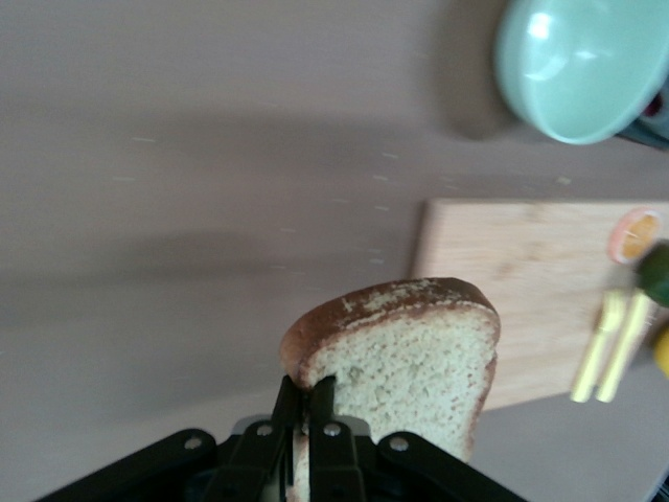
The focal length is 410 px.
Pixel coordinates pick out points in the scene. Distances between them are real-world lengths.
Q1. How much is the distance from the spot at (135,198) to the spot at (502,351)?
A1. approx. 14.1 in

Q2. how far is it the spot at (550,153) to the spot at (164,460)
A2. approx. 13.9 in

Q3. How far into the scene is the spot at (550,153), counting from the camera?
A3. approx. 13.3 in

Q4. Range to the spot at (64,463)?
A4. approx. 12.1 in

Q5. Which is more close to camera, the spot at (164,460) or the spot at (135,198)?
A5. the spot at (164,460)

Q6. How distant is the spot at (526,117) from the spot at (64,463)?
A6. approx. 16.5 in

